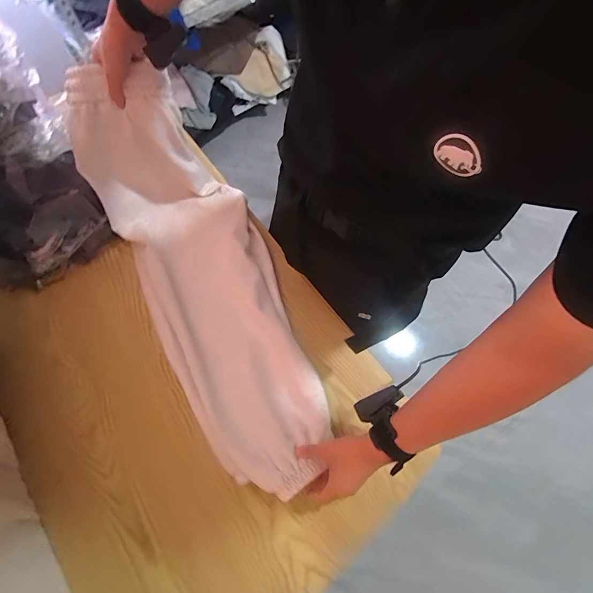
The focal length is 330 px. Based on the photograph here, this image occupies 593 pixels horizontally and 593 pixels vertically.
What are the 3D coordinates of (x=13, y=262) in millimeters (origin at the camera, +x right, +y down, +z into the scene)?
(-506, -61, 590)

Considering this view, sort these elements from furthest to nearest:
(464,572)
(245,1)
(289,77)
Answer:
(289,77) → (464,572) → (245,1)

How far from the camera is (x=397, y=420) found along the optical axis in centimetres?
42.1

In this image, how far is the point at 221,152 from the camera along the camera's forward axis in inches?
65.36

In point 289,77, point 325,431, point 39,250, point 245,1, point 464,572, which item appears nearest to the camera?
point 325,431

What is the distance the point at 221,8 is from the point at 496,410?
1.509m

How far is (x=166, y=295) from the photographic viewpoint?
1.999 ft

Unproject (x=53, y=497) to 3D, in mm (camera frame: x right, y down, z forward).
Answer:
(-378, 312, 513)

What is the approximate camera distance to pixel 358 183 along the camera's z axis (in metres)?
0.352

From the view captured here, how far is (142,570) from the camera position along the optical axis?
1.624 ft

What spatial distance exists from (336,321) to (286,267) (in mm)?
152

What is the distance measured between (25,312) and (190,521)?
1.609 ft

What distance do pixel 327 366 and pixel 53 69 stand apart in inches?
61.85

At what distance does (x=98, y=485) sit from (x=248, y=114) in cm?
170.5

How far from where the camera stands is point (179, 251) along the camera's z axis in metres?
0.648

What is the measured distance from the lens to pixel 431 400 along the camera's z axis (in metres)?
0.401

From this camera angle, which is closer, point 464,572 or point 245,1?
point 245,1

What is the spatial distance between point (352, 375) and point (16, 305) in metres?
0.654

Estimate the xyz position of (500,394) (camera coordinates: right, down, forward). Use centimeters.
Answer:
(21.1, 10.1, 34.1)

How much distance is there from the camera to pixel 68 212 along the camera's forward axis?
0.607m

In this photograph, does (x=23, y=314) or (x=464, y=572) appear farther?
(x=464, y=572)

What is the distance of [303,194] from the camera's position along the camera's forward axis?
426 mm

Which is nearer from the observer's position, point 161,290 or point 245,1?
point 161,290
